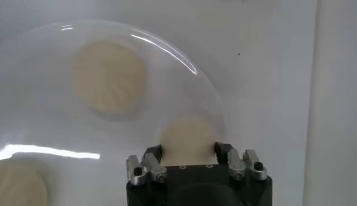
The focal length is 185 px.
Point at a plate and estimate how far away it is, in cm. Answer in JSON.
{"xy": [168, 51], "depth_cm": 24.5}
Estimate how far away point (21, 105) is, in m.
0.232
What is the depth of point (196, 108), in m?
0.269
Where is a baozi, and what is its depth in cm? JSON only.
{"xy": [109, 79], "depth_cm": 24.4}
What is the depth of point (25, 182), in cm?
23.1
